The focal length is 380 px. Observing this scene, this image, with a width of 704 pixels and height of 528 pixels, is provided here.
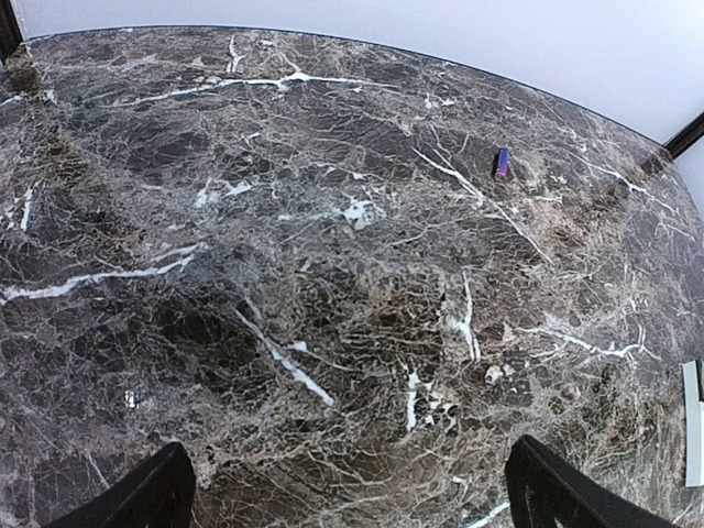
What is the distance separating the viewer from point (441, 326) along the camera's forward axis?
0.264 metres

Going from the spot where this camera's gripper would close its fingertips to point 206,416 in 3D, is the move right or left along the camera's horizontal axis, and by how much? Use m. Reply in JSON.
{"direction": "left", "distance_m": 0.084}

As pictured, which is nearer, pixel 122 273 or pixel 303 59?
pixel 122 273

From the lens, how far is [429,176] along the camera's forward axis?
32.1cm

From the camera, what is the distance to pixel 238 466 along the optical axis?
19.5 centimetres

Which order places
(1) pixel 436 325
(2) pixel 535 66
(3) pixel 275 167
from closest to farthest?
(1) pixel 436 325 < (3) pixel 275 167 < (2) pixel 535 66

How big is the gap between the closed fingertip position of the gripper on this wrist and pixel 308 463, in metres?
0.133

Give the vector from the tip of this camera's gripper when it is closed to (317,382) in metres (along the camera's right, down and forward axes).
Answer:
(-0.018, 0.019, 0.135)

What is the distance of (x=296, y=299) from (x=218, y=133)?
155 mm

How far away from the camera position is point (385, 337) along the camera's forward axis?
0.822 ft

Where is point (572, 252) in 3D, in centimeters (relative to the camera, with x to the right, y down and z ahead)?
(23.1, -1.3, 33.3)

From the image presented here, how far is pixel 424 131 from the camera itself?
0.345m

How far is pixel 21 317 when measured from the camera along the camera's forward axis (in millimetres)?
191

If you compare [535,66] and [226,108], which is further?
[535,66]

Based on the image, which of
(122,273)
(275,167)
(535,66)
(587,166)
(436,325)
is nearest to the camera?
(122,273)

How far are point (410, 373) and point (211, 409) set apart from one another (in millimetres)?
130

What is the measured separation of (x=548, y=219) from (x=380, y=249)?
19.4 centimetres

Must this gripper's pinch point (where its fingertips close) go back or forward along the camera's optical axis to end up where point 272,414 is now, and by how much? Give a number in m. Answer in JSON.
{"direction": "forward", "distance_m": 0.121}

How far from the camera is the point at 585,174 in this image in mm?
398

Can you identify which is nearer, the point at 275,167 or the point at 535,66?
the point at 275,167

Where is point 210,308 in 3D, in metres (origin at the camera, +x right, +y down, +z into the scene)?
(-0.084, 0.027, 0.230)

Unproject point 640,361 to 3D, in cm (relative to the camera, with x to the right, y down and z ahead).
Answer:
(31.3, 10.0, 30.2)

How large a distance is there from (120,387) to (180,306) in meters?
0.066

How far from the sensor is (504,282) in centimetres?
29.4

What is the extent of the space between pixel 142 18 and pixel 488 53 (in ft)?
1.487

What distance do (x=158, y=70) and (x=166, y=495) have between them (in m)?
0.362

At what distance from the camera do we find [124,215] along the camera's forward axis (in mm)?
240
